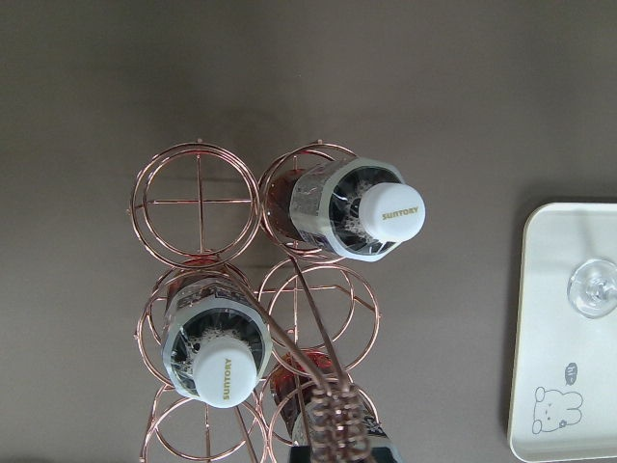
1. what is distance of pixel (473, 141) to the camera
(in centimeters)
47.9cm
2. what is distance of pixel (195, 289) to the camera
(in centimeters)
32.1cm
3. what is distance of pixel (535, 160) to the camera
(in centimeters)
49.0cm
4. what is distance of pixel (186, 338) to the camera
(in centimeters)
26.7cm
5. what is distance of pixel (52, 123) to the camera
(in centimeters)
42.4cm
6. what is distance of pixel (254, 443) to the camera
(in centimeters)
49.0cm
